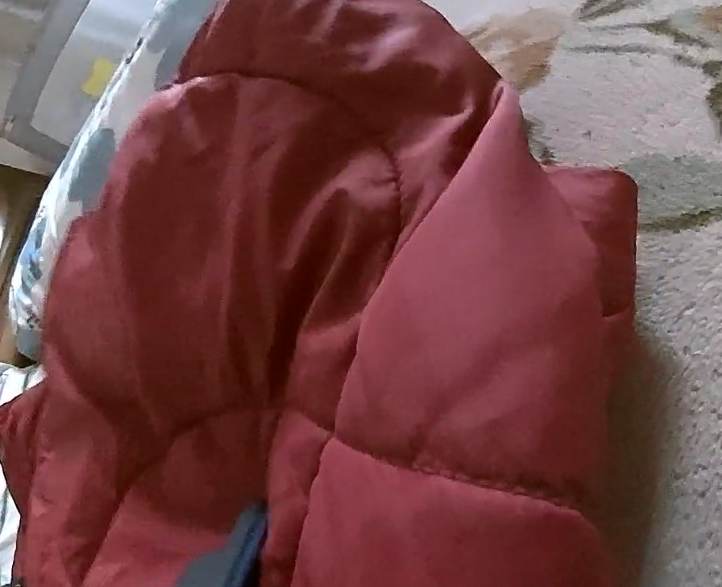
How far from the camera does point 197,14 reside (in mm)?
552

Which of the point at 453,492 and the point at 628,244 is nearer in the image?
the point at 453,492

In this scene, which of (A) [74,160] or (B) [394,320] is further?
(A) [74,160]

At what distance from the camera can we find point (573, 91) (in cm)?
17.6

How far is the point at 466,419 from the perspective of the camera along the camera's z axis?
0.263 feet

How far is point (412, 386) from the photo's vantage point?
8.8 centimetres

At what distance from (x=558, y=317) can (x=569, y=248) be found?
1.6cm

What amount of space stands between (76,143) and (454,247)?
3.494 ft

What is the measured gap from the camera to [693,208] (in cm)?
12.4

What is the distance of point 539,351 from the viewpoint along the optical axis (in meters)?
0.08

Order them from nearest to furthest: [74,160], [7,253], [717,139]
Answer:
[717,139], [74,160], [7,253]

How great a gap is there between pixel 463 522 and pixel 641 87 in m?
0.17

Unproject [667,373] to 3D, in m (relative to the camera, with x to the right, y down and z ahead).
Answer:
(0.082, 0.018, 0.114)

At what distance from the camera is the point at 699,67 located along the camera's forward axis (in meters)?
0.13

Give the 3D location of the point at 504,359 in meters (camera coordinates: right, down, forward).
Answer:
(0.024, 0.011, 0.082)

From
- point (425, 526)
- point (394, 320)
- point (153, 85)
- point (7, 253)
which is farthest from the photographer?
point (7, 253)

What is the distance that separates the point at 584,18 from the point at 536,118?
0.203 ft

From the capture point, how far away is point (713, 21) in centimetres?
13.3

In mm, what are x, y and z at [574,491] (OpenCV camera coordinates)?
(36, 32, 73)

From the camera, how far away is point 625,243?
10.7cm

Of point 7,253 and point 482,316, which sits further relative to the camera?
point 7,253

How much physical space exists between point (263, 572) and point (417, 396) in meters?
0.05

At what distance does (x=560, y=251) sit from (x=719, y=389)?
0.06 meters
